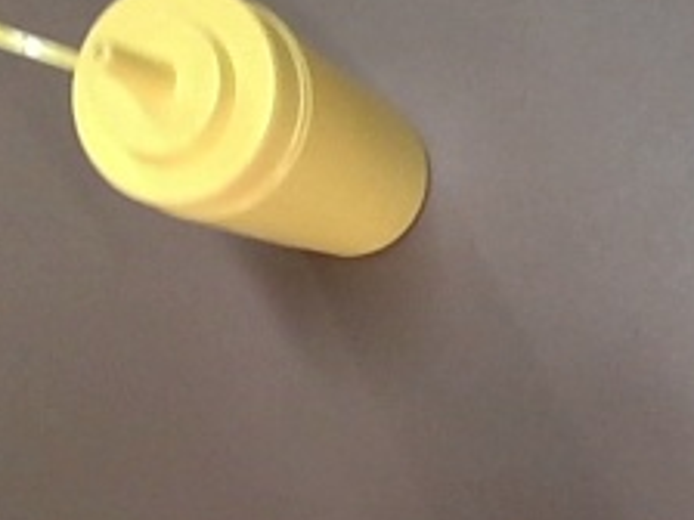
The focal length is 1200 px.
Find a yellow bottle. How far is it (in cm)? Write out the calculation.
Pixel: (212, 119)
Endpoints: (196, 220), (299, 44)
Size in the image = √((299 − 196)² + (220 − 44)²) = 204 px
Real size ≈ 5.7 cm
Depth = focal length × real size / size in the image = 1200 × 5.7 / 204 = 33.5 cm
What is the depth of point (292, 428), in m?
0.49
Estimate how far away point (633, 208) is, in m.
0.45
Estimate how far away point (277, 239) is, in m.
0.40
